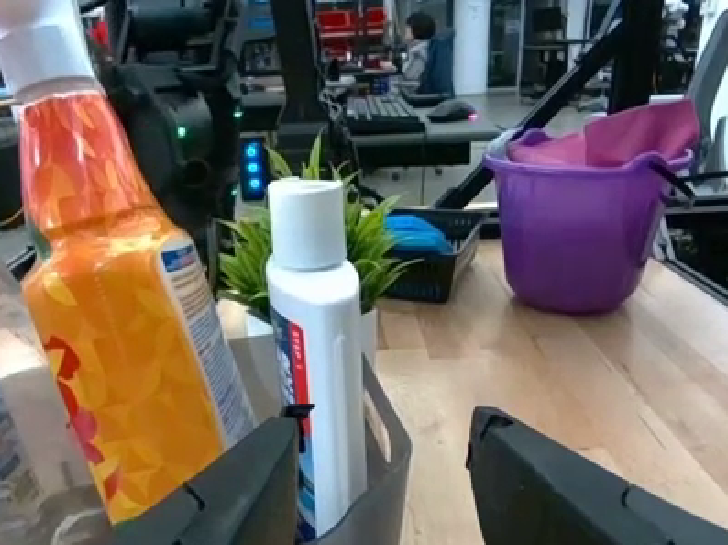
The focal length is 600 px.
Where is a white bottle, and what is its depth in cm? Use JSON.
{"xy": [314, 285], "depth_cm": 20.3}
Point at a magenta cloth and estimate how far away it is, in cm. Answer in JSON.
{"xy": [651, 129], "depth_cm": 48.6}
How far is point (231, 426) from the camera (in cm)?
24.3
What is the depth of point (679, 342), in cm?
46.7
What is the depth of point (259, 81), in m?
1.31
